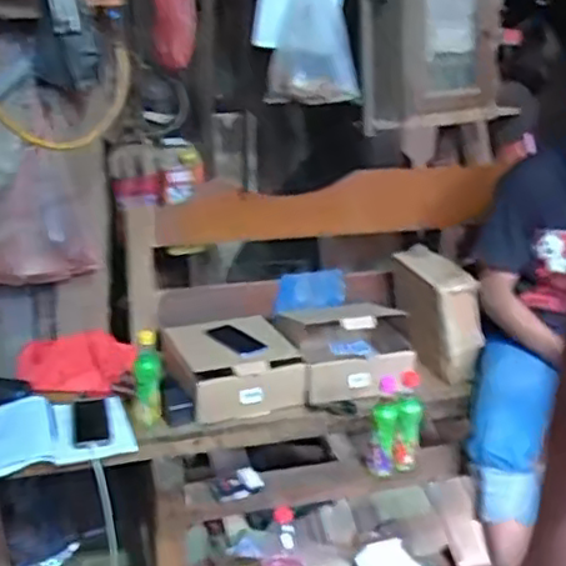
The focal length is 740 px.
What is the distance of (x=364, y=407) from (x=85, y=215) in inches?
29.67

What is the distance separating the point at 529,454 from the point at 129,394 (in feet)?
2.749

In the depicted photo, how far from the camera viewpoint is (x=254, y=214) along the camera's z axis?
1.850 meters

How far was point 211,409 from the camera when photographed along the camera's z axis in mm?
1553

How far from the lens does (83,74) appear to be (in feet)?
5.118

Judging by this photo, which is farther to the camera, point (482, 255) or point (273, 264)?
point (273, 264)

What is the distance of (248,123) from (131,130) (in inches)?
30.44

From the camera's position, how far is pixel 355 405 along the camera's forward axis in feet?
5.426

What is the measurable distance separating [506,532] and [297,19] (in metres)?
1.158

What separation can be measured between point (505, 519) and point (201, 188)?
987 mm

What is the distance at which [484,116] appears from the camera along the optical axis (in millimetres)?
1961

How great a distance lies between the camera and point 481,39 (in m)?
1.914

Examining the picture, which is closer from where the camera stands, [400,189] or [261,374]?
[261,374]

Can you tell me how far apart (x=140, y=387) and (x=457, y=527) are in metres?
0.903

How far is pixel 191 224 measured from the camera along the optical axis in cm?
180.0

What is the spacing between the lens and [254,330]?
173.7 cm

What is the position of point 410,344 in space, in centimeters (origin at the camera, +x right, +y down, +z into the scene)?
(30.1, 14.3, 176.6)

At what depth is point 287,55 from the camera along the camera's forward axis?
1673 mm

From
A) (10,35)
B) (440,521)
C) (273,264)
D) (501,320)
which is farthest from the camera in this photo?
(273,264)

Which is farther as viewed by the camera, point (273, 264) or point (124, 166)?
point (273, 264)

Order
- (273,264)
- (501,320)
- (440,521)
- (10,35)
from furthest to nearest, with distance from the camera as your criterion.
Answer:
(273,264), (440,521), (501,320), (10,35)

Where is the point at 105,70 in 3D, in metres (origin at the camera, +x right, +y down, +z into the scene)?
(-0.389, -0.466, 1.588)

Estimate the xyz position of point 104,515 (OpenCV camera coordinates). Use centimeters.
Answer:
(-45.2, 58.5, 191.8)
